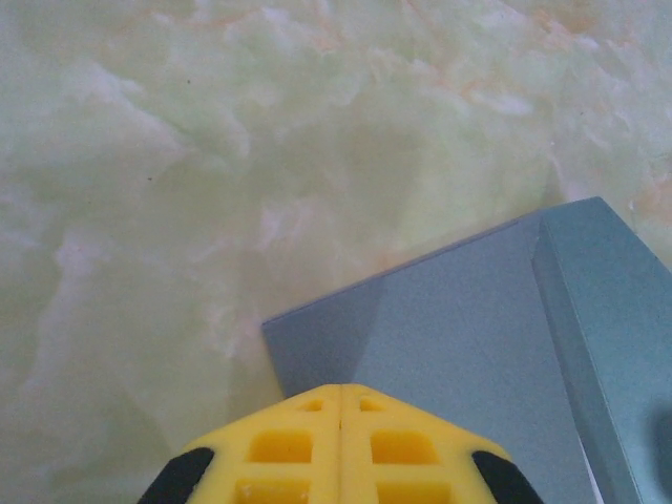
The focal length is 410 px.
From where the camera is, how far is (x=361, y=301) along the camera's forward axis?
105 mm

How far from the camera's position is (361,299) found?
0.105 meters

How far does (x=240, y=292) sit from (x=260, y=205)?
2.1 cm

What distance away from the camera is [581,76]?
175 mm

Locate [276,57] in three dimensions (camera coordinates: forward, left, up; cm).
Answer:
(10.5, 1.5, 5.0)

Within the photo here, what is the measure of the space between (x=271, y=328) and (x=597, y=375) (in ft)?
0.401

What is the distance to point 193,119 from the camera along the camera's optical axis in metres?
0.092

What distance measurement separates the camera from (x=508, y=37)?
15.4 cm

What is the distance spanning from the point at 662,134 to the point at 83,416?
0.259 meters

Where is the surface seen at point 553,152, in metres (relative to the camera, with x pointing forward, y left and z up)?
(0.156, -0.083, 0.038)

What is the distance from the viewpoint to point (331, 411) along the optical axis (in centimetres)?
7.7

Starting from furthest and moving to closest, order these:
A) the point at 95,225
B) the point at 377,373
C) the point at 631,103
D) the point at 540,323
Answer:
the point at 631,103 → the point at 540,323 → the point at 377,373 → the point at 95,225

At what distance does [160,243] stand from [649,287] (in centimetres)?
16.4

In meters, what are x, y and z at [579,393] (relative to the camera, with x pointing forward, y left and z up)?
(0.142, -0.084, -0.049)

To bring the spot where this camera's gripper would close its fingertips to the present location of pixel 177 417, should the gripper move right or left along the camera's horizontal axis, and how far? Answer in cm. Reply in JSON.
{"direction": "left", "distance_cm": 3.2}

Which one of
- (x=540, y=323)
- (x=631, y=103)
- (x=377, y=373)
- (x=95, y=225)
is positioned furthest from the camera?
(x=631, y=103)

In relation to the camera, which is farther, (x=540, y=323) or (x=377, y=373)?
(x=540, y=323)

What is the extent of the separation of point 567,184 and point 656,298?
0.052m

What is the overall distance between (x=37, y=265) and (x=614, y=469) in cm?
18.2

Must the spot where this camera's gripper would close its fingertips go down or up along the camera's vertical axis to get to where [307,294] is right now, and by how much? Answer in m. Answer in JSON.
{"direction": "up", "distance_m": 0.020}

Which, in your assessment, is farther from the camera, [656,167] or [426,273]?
[656,167]

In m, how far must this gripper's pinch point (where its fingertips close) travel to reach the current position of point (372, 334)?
0.016

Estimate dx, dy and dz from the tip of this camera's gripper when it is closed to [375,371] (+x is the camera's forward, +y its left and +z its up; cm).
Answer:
(0.9, -0.9, 0.0)

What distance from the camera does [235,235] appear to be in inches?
3.65

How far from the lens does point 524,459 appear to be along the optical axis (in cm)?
13.0

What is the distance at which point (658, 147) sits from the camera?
0.199m

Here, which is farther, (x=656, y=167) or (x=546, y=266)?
(x=656, y=167)
